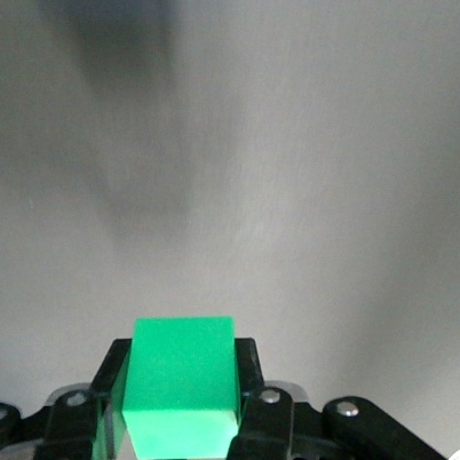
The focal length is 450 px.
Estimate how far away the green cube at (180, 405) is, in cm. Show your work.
Actual span: about 4.6 cm
Edge pixels: (179, 317), (182, 459)
Span in the image = sqrt((182 - 179)^2 + (459 - 317)^2) = 142 px
Depth = focal length * actual span / span in the image = 450 * 4.6 / 142 = 14.6 cm
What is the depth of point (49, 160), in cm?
22.2
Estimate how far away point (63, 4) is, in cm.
17.0
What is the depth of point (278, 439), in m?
0.09
